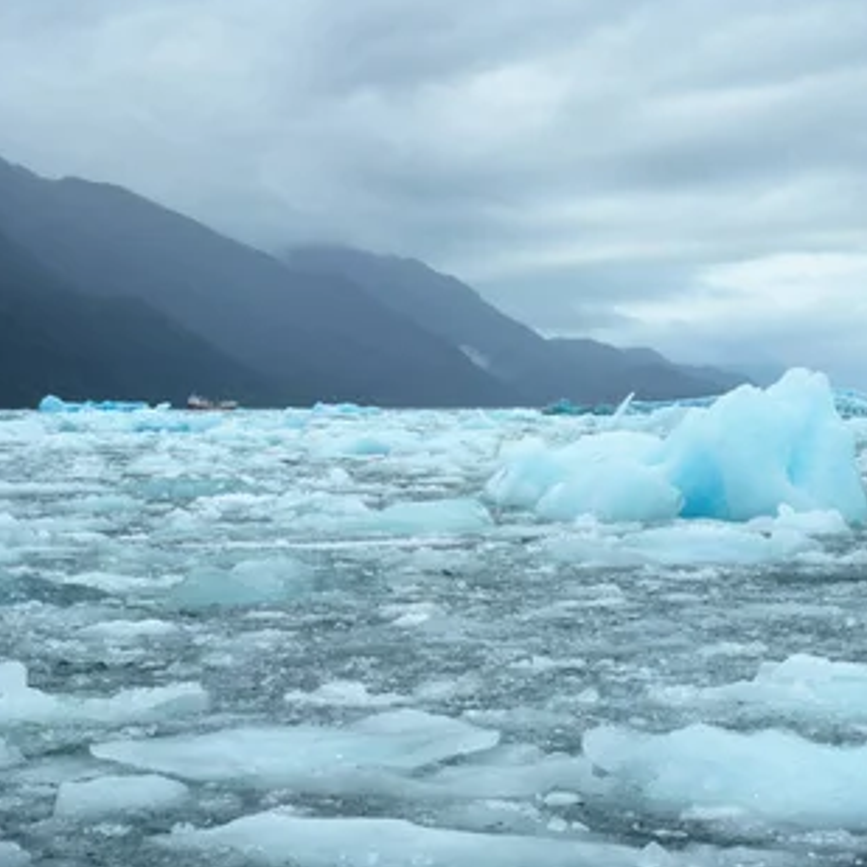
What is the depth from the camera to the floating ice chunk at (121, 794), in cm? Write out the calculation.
Opposite edges: (54, 805), (188, 789)
Real size across the view ≈ 35.2 cm
Size in pixels = √((188 − 54)² + (805 − 789)²) = 135 px
Focal length ≈ 1310 px
Depth = focal length × real size / size in pixels = 1310 × 35.2 / 135 = 341.6 cm
